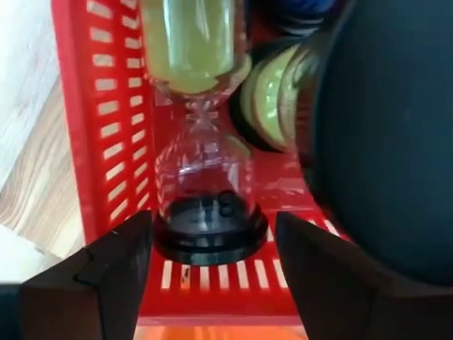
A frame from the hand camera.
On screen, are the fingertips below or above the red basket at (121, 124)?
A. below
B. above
A.
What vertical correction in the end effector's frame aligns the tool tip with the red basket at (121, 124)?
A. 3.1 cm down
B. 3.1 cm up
B.
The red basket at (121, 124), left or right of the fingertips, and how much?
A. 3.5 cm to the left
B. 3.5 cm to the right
A.
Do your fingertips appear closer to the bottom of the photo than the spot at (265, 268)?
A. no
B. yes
A.
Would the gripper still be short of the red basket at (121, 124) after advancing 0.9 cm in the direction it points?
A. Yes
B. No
A.
